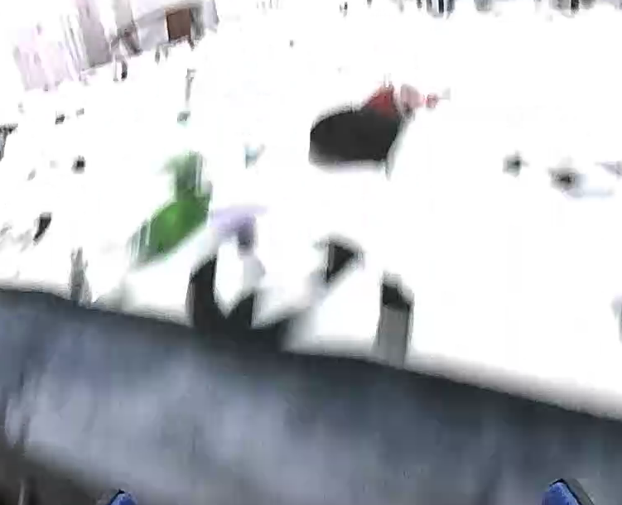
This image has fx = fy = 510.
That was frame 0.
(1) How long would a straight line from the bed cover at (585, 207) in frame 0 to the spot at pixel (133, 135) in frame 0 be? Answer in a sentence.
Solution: Measured in 3D, the distance from the bed cover at (585, 207) in frame 0 to the spot at pixel (133, 135) in frame 0 is 19.7 inches.
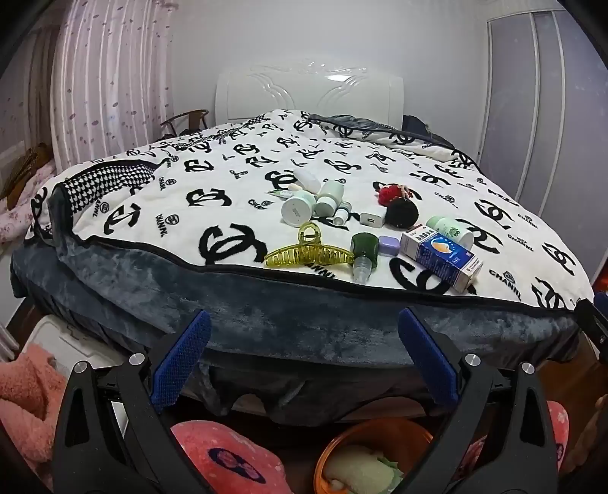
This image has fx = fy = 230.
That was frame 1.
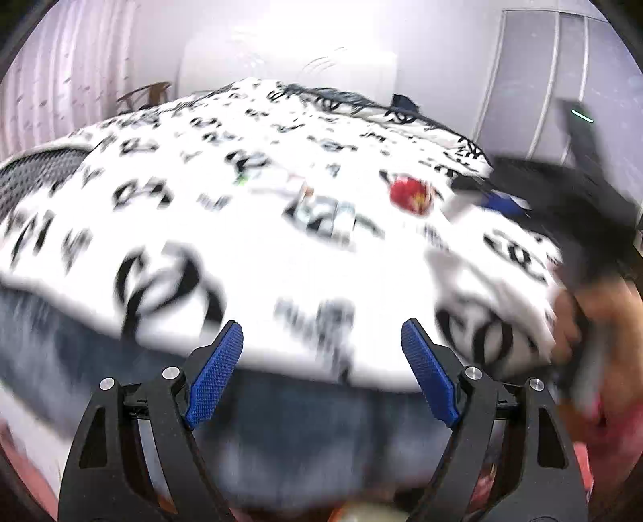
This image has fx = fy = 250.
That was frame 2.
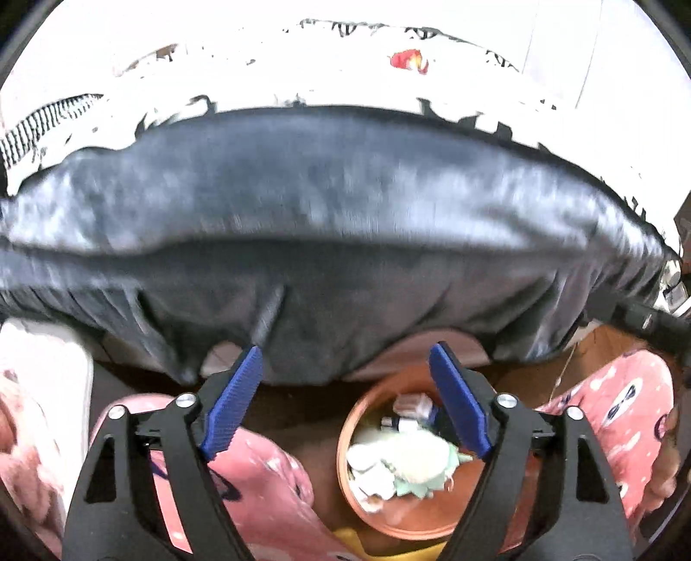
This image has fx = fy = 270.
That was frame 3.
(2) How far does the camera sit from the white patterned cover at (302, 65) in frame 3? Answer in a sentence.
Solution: The white patterned cover at (302, 65) in frame 3 appears at a camera distance of 11.4 inches.
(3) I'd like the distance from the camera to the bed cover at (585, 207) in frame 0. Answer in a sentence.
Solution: The photo places the bed cover at (585, 207) in frame 0 at a depth of 8.8 inches.
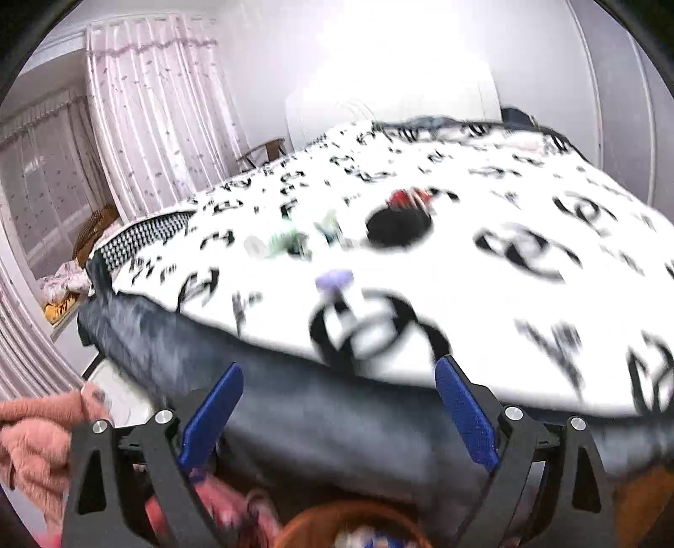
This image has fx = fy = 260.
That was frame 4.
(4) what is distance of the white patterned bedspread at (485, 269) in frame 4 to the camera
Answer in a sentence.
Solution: From where the picture was taken, the white patterned bedspread at (485, 269) in frame 4 is about 8.1 inches away.
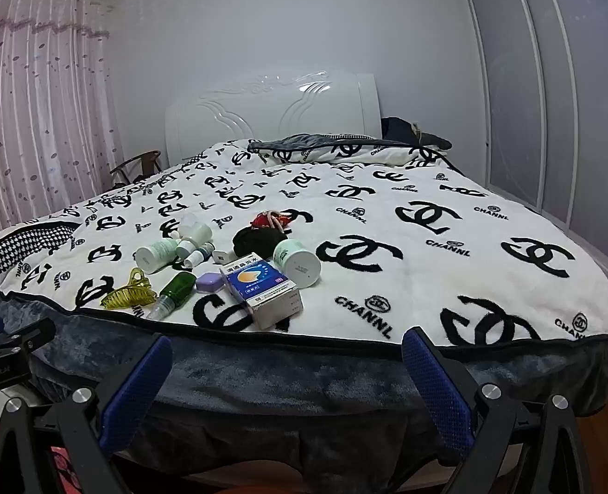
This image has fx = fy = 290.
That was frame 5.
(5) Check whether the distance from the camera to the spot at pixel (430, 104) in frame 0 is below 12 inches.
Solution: no
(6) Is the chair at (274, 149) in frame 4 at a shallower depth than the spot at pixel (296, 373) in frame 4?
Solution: no
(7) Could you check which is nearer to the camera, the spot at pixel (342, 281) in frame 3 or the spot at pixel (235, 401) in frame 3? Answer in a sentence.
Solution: The spot at pixel (342, 281) in frame 3 and the spot at pixel (235, 401) in frame 3 differ in depth, and the closer of them is the spot at pixel (235, 401) in frame 3.
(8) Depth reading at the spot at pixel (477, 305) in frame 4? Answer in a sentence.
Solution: The depth of the spot at pixel (477, 305) in frame 4 is 7.0 inches.
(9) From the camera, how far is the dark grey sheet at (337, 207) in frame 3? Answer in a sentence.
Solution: The dark grey sheet at (337, 207) in frame 3 appears at a camera distance of 5.2 inches.
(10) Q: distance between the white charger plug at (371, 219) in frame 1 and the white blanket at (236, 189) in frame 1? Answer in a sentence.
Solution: Going straight from the white charger plug at (371, 219) in frame 1 to the white blanket at (236, 189) in frame 1 covers 11.9 inches.
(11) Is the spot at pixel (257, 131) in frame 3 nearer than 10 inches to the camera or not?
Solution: yes
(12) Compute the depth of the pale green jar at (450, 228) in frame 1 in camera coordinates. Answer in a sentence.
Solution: The distance between the lens and the pale green jar at (450, 228) in frame 1 is 11.9 inches.
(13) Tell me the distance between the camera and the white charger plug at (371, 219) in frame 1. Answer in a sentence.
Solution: From where the picture was taken, the white charger plug at (371, 219) in frame 1 is about 15.1 inches away.
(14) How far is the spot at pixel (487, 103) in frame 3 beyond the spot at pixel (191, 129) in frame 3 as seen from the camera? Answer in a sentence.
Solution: Subtracting the depth of the spot at pixel (191, 129) in frame 3 from that of the spot at pixel (487, 103) in frame 3 gives 3.0 inches.
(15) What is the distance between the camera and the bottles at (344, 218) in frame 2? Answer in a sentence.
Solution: The camera sees the bottles at (344, 218) in frame 2 at a depth of 11.0 inches.
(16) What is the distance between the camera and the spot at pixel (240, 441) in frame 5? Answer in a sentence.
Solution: The spot at pixel (240, 441) in frame 5 is at a depth of 10.2 inches.
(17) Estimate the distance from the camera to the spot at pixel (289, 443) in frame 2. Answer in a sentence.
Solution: The scene depth at the spot at pixel (289, 443) in frame 2 is 4.4 inches.
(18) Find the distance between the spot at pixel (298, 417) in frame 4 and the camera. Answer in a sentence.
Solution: The depth of the spot at pixel (298, 417) in frame 4 is 6.7 inches.
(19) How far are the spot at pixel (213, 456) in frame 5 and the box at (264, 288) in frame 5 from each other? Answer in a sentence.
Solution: The actual distance between the spot at pixel (213, 456) in frame 5 and the box at (264, 288) in frame 5 is close to 10.5 inches.
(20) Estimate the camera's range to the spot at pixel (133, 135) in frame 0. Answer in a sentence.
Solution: Along the camera's viewing axis, the spot at pixel (133, 135) in frame 0 is 22.5 inches out.
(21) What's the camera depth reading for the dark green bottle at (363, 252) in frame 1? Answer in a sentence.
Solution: The distance between the lens and the dark green bottle at (363, 252) in frame 1 is 11.0 inches.
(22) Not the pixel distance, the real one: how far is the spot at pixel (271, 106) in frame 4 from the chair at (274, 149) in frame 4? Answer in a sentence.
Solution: The straight-line distance between the spot at pixel (271, 106) in frame 4 and the chair at (274, 149) in frame 4 is 18.5 inches.
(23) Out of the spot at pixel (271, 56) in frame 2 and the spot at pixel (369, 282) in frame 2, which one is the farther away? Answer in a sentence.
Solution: For the spot at pixel (271, 56) in frame 2 versus the spot at pixel (369, 282) in frame 2, the deeper object is the spot at pixel (271, 56) in frame 2.
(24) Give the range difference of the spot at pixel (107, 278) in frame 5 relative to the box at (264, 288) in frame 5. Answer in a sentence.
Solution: Depth-wise, the spot at pixel (107, 278) in frame 5 exceeds the box at (264, 288) in frame 5 by 4.8 inches.
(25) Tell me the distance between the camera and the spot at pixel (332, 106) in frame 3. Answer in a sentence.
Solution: Relative to the camera, the spot at pixel (332, 106) in frame 3 sits at a depth of 5.6 inches.
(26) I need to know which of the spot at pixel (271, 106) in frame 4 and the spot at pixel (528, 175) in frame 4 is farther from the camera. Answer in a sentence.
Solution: Depth comparison of the spot at pixel (271, 106) in frame 4 and the spot at pixel (528, 175) in frame 4: the farther is the spot at pixel (271, 106) in frame 4.
